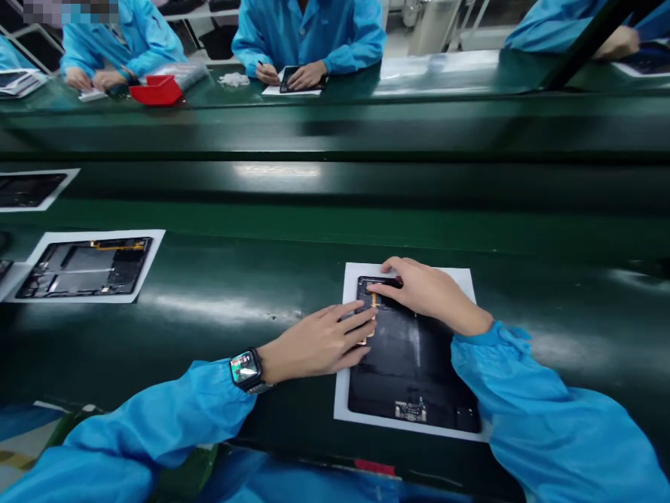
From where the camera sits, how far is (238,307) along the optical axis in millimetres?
376

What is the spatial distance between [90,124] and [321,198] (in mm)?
954

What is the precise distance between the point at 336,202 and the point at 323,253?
0.569ft

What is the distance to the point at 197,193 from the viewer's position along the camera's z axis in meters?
0.511

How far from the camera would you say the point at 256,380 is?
0.852 feet

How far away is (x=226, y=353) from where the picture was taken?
34.2 cm

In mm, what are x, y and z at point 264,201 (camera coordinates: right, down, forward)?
(-159, -147, 503)

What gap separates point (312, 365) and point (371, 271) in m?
0.203

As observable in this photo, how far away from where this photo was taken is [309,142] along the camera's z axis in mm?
678

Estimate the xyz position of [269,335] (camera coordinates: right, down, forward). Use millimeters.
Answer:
(-104, 173, 357)

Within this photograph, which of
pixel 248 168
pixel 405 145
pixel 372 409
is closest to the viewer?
pixel 372 409

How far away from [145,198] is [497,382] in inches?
28.86

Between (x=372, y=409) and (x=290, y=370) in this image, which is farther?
(x=372, y=409)

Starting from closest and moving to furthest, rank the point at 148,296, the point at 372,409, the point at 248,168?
the point at 372,409, the point at 148,296, the point at 248,168

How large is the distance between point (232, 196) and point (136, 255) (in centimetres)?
25.3

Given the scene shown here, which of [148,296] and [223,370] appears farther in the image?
[148,296]

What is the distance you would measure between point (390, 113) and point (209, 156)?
58.8 centimetres

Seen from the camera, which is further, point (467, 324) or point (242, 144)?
point (242, 144)

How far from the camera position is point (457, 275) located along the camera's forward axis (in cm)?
40.2

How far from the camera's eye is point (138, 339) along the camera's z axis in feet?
1.114

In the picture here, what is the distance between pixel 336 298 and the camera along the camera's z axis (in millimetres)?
384

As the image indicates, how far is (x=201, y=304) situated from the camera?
378 mm

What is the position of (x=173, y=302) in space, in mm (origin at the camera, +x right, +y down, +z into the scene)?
(-282, 117, 380)
